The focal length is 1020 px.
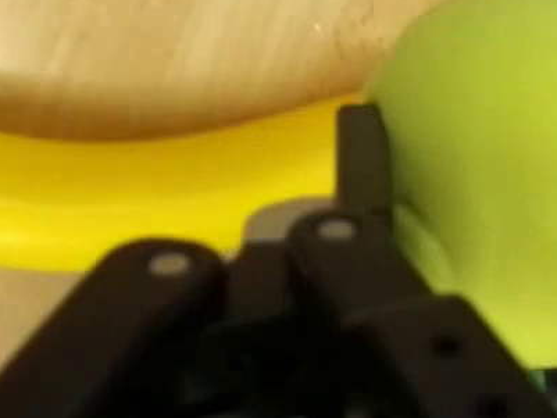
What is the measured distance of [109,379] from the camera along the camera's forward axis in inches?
3.90

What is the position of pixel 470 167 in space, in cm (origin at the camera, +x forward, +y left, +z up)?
(15.0, -2.9, 0.6)

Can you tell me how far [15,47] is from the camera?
12.05 inches

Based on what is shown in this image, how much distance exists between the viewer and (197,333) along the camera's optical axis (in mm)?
113

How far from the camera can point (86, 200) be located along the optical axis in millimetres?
297

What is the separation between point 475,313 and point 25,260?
0.22m

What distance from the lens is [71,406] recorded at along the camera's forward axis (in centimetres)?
9.6

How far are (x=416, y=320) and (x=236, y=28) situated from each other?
22.2 centimetres

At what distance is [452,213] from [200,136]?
167 mm

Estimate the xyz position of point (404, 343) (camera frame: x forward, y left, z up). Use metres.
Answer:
(0.092, -0.012, -0.012)

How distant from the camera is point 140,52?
1.015ft

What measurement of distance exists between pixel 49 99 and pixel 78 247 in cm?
5.0

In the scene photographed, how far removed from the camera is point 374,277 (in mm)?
111

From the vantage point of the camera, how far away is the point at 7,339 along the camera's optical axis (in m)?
0.37

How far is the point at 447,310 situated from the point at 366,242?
24mm

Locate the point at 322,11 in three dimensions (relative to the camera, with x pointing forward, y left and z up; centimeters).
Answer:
(30.6, -1.4, 6.0)

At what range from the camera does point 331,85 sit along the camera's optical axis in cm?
32.0

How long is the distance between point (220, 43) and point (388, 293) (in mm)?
212

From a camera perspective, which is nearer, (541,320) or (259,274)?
(259,274)
